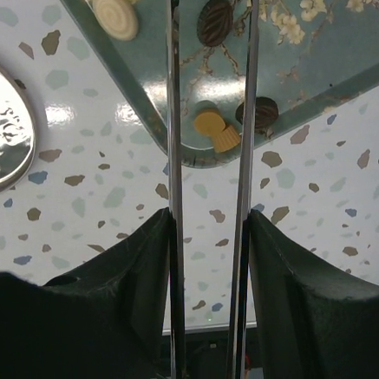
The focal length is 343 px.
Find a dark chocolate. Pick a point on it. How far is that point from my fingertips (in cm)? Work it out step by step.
Where the fingertips would meet: at (209, 217), depth ≈ 14.9 cm
Dark chocolate: at (214, 19), depth ≈ 24.5 cm
Forward = object depth − fingertip depth = 24.5 − 14.9 = 9.6 cm
Right of the fingertips ≈ 0.3 cm
Down from the fingertips ≈ -13.1 cm
Total distance = √(forward² + right² + down²) = √(9.6² + 0.3² + (-13.1)²) = 16.2 cm
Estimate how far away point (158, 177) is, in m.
0.324
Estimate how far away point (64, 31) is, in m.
0.257
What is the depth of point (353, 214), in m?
0.370
